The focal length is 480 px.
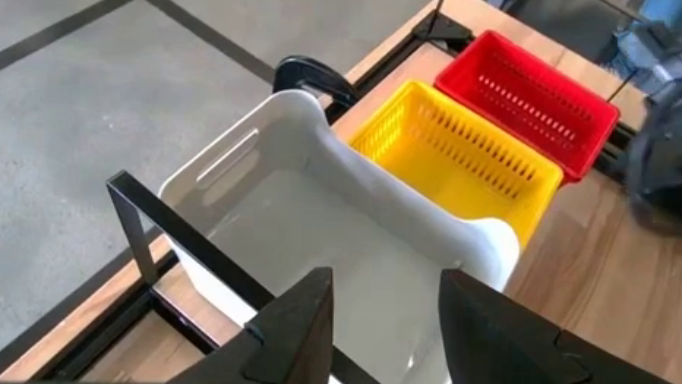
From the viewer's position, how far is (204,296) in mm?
343

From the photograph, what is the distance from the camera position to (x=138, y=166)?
56.67 inches

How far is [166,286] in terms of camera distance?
0.35 metres

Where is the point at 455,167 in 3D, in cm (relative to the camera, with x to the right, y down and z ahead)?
(11.2, -2.3, 46.2)

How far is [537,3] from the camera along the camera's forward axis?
7.724 feet

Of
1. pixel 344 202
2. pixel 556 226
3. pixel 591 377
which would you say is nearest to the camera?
pixel 591 377

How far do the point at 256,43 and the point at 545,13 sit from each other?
1.43 m

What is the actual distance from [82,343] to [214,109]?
4.426 ft

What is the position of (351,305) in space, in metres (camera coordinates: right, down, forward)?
(0.008, 0.086, 0.358)

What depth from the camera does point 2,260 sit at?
47.94 inches

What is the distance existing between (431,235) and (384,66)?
281mm

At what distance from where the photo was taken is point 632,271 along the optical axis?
477mm

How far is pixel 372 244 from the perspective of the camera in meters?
0.38

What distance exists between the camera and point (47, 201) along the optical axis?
4.356ft

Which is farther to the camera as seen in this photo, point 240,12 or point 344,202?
point 240,12

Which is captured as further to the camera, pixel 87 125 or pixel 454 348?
pixel 87 125

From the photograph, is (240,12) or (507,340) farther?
(240,12)

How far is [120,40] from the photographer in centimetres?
174.1

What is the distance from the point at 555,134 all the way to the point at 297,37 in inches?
61.30

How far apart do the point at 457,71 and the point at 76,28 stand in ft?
5.61

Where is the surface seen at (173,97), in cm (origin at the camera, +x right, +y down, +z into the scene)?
(-56.5, -31.8, 162.2)

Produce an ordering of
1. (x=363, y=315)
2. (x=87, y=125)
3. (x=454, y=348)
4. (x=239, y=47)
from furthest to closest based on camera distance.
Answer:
(x=239, y=47) → (x=87, y=125) → (x=363, y=315) → (x=454, y=348)

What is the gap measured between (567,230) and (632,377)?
1.575 ft
